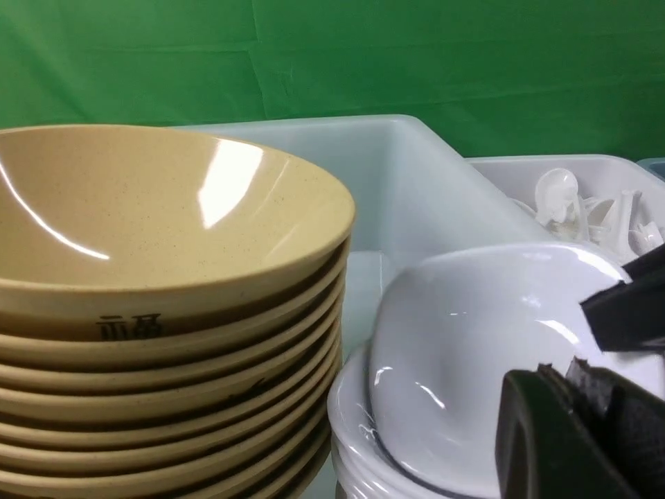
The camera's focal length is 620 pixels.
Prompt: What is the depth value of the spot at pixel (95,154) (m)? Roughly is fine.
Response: 0.39 m

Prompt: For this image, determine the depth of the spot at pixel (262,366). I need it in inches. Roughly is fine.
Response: 10 in

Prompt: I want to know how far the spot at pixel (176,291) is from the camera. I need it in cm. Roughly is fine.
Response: 23 cm

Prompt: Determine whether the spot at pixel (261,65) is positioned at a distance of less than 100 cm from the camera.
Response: yes

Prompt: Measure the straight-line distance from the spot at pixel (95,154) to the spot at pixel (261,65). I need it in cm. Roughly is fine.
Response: 33 cm

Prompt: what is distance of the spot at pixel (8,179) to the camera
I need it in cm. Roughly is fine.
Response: 36 cm

